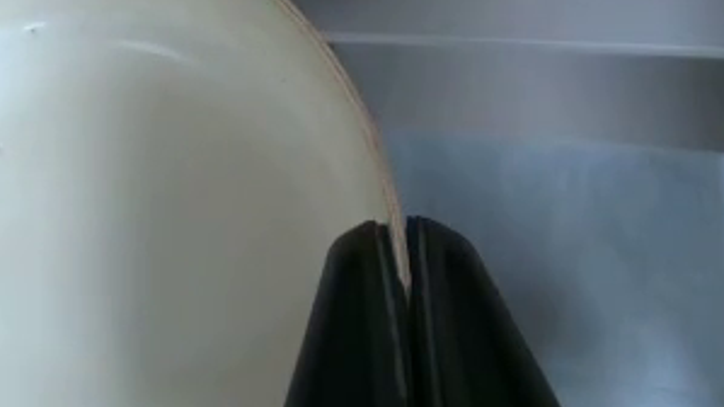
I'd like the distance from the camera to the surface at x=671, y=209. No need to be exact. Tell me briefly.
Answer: I'd estimate 899 mm.
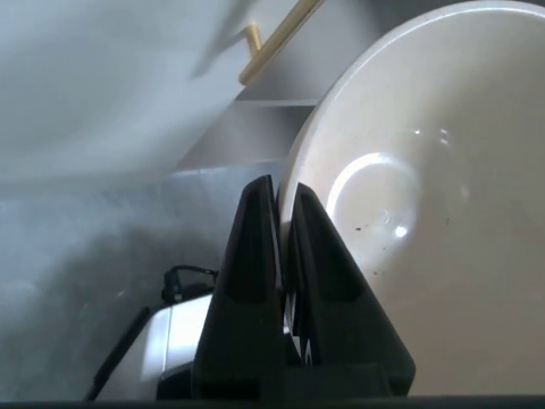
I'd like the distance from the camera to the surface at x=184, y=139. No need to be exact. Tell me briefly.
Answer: I'd estimate 441 mm.
